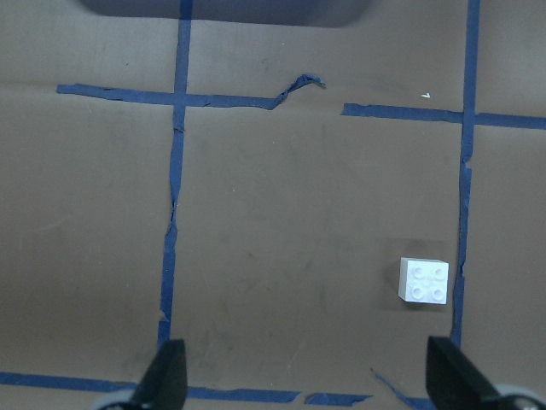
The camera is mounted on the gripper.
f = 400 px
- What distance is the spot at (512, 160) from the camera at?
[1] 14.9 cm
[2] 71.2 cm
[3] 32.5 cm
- [3]
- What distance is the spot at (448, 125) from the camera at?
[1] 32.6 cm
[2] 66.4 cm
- [1]
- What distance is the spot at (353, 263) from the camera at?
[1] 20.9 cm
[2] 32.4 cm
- [2]
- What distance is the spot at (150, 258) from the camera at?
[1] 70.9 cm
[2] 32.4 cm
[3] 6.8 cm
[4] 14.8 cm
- [2]
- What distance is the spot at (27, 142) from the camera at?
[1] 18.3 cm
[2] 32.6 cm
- [2]
